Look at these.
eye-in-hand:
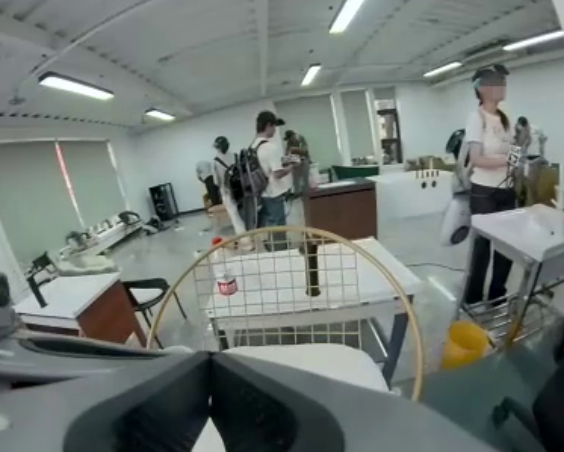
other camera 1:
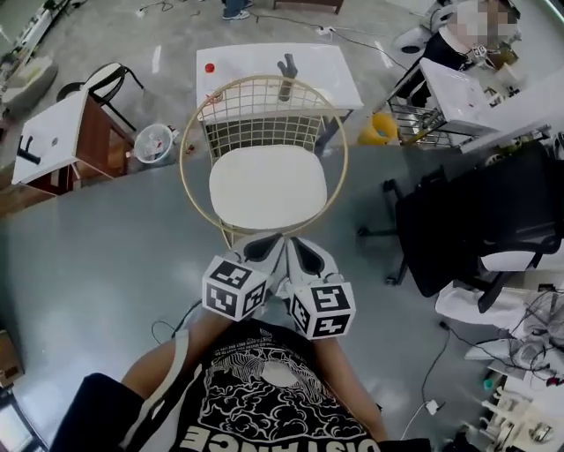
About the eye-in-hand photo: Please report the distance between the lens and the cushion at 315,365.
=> Approx. 0.46 m
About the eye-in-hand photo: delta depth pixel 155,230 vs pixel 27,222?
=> Approx. 2.48 m
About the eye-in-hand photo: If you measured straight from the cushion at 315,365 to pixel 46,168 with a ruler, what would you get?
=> Approx. 4.78 m
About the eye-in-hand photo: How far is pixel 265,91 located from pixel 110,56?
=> Approx. 3.61 m
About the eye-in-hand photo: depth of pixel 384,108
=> Approx. 5.58 m
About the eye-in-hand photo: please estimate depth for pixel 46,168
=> Approx. 2.54 m
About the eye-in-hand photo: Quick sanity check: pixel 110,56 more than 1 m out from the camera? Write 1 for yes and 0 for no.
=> 1
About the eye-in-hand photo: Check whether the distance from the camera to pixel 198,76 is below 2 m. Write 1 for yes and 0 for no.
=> 0
